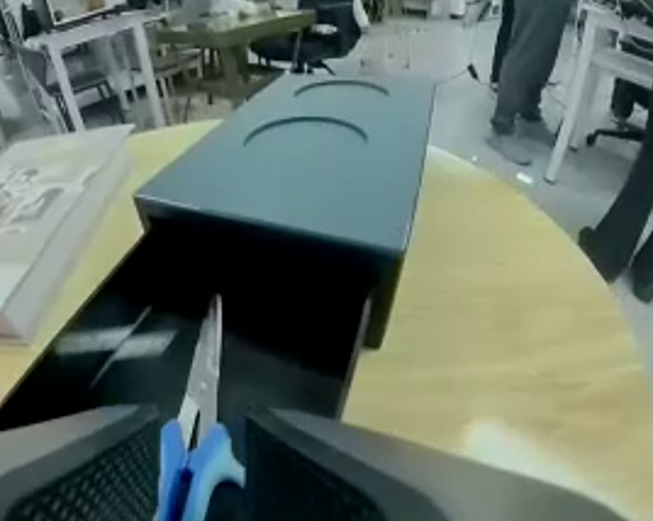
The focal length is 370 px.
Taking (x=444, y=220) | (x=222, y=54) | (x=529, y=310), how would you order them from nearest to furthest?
(x=529, y=310) < (x=444, y=220) < (x=222, y=54)

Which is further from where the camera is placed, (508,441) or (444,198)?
(444,198)

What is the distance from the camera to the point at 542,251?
26.4 centimetres

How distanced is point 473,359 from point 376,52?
142.26 inches

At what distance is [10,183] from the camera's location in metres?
0.250

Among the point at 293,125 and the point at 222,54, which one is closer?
the point at 293,125

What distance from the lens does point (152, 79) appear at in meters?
1.698

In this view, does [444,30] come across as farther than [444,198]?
Yes

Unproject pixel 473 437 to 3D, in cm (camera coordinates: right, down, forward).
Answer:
(7.3, 8.3, 17.2)

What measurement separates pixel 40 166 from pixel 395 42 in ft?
13.090

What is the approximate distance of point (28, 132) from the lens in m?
2.109

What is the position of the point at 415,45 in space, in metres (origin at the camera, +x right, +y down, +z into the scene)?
(1.003, -2.127, 3.465)

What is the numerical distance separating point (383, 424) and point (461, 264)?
0.409 feet

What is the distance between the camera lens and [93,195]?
261 millimetres

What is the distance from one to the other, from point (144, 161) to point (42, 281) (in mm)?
201

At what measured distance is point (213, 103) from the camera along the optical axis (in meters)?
2.216

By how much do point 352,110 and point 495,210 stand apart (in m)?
0.139

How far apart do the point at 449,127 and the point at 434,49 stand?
1.885 meters

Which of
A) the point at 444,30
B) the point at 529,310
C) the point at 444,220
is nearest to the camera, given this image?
the point at 529,310

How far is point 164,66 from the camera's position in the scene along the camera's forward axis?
1.822 meters

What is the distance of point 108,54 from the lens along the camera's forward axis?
6.007 feet

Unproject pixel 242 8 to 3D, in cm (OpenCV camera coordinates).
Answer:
(-34.7, -125.0, 153.9)

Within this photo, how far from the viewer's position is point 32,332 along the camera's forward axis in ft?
0.598
